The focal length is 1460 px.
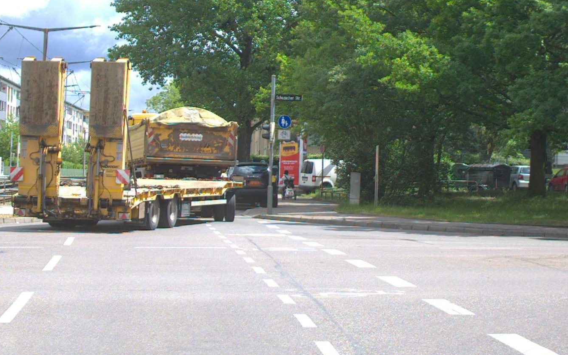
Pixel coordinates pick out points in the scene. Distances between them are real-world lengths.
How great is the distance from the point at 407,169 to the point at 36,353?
38.7 metres

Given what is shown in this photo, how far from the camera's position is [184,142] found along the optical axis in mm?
39933

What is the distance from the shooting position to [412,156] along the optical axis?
47938mm

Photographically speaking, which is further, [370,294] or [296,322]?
[370,294]

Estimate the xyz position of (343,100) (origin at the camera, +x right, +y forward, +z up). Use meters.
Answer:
(1.91, 46.84, 2.46)

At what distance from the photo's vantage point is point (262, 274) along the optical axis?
1861cm

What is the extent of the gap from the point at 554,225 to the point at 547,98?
10.2 feet

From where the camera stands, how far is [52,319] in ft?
42.4

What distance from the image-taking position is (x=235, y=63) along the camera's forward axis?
7981 centimetres

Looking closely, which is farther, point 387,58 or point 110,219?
point 387,58

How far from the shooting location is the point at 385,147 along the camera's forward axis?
47893mm

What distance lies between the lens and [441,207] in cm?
4346

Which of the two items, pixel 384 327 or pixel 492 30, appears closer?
pixel 384 327

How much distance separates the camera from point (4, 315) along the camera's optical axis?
13.0 meters

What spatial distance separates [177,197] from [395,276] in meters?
14.0

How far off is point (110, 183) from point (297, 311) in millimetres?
15599

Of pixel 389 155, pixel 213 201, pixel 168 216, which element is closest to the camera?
pixel 168 216

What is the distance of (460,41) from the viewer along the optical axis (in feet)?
145

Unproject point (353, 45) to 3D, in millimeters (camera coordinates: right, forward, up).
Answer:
(2306, 48388, 4348)

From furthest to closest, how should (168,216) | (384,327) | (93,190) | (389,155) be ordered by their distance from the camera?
(389,155)
(168,216)
(93,190)
(384,327)

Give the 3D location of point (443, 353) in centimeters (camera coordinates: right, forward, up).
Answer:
(121, 1113, -133)

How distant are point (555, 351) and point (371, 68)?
3402 centimetres

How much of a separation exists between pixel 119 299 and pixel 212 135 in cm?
2550
